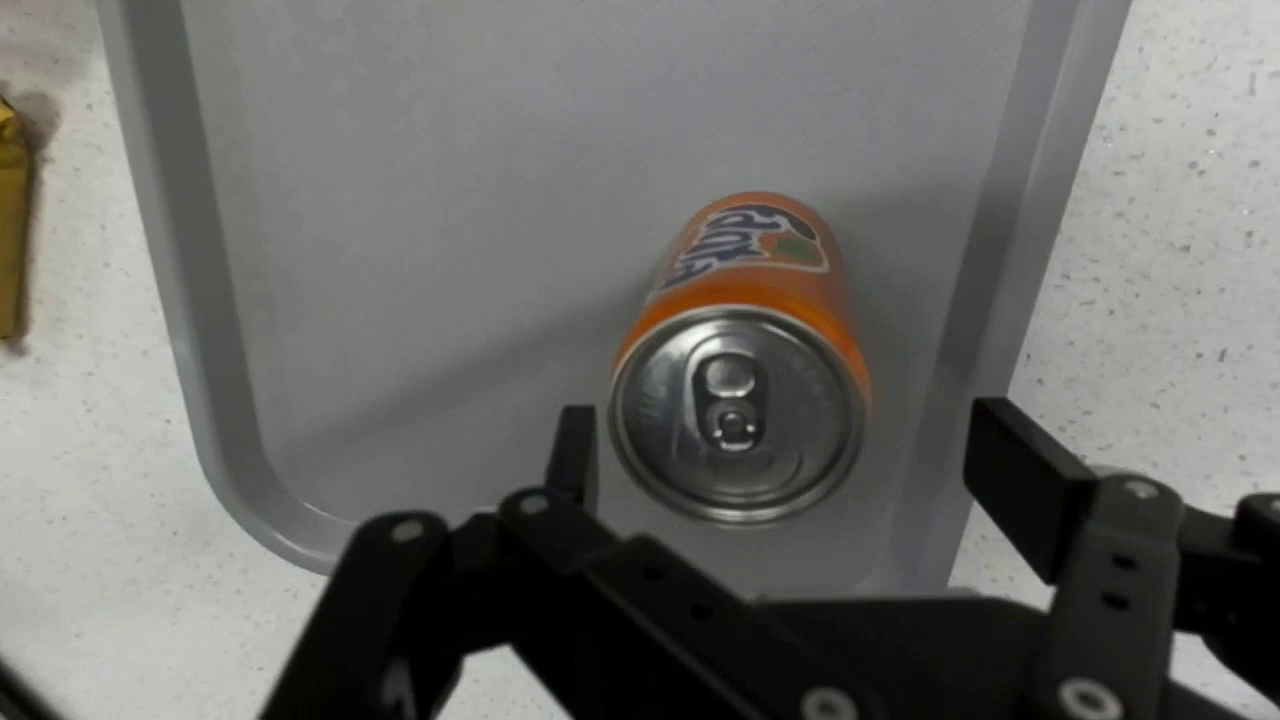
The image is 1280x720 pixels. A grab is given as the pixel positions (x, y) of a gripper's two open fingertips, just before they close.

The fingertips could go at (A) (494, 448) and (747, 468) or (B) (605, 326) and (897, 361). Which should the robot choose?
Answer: B

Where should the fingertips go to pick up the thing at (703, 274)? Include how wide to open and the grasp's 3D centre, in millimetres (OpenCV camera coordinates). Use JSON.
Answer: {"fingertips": [[592, 334], [905, 389]], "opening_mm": 77, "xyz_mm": [24, 2, 178]}

